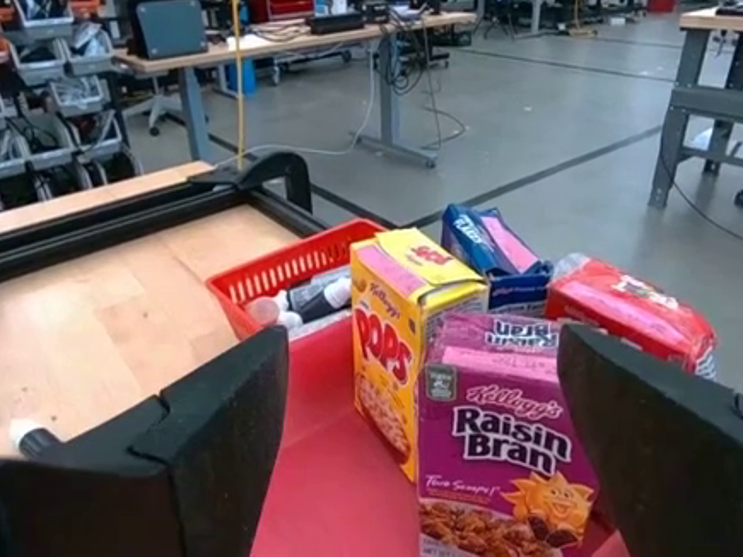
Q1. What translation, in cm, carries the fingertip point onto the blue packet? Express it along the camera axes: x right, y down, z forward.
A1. (6.4, -0.8, 17.0)

